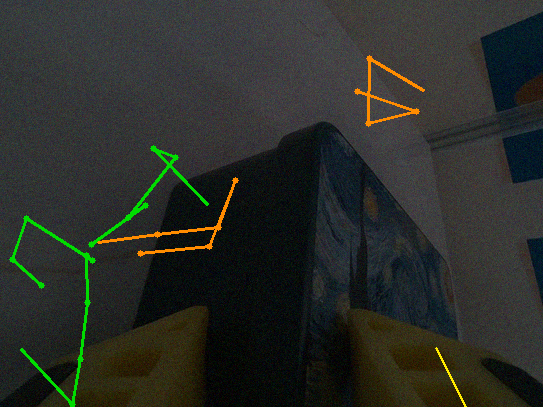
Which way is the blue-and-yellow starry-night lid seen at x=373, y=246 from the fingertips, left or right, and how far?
Something like 3.3 centimetres right.
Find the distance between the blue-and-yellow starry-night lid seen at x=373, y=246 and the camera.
Close to 11.6 centimetres.
